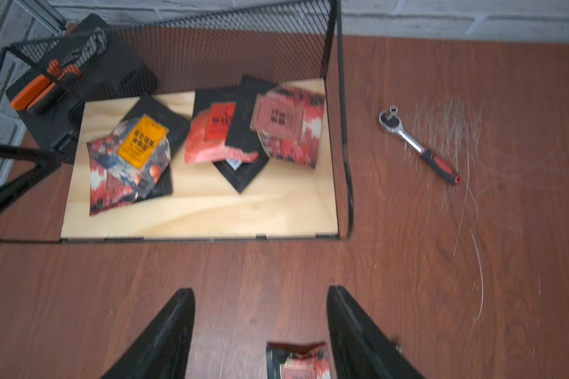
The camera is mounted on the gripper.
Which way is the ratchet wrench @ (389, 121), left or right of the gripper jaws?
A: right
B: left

A

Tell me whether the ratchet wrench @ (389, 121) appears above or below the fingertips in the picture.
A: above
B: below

A

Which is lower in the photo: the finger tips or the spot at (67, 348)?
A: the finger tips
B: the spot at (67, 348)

B

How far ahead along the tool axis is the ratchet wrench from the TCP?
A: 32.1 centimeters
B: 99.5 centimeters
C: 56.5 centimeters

A

